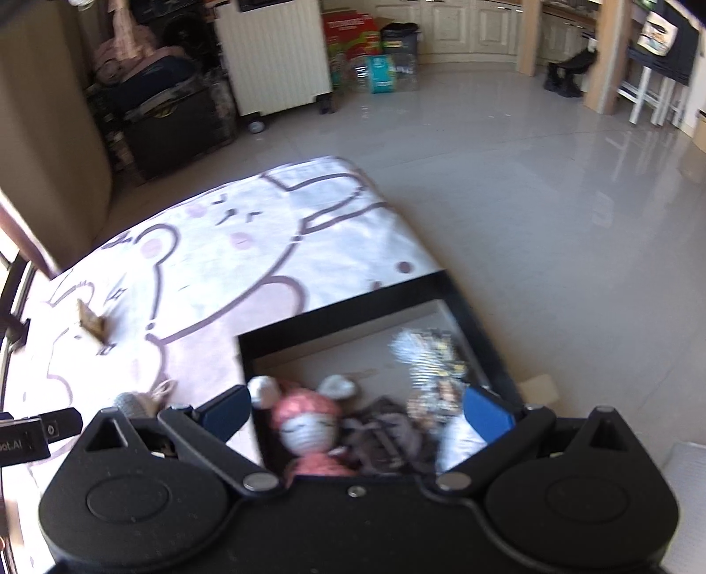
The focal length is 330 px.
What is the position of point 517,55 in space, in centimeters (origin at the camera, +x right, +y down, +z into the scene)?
(103.5, -164.9, 149.5)

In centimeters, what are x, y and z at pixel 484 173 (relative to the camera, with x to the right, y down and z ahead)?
(32.8, -35.2, 77.1)

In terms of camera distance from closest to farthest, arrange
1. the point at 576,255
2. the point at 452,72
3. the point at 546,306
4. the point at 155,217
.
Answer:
1. the point at 155,217
2. the point at 546,306
3. the point at 576,255
4. the point at 452,72

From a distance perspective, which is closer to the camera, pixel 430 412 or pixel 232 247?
pixel 430 412

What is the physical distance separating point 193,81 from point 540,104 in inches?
55.65

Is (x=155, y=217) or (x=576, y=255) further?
(x=576, y=255)

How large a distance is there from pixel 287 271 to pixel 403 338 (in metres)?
0.173

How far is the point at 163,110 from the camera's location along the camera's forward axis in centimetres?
79.4

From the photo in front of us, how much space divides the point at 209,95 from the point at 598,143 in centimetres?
142.6

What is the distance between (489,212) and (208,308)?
609mm

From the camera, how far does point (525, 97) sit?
45.05 inches

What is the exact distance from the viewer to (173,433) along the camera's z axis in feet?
0.229

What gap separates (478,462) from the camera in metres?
0.061

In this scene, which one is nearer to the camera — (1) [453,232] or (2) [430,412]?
(2) [430,412]

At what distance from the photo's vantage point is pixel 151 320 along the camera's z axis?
0.368 m

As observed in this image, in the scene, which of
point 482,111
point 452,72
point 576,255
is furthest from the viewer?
point 452,72

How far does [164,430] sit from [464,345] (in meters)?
0.264

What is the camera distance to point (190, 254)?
43.1 cm

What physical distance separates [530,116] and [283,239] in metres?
1.174

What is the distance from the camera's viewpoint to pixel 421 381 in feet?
0.888

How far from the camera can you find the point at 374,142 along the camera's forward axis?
2.945ft

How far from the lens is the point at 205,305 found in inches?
14.71

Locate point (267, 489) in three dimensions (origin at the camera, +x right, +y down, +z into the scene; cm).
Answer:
(-1.7, 3.4, 5.3)
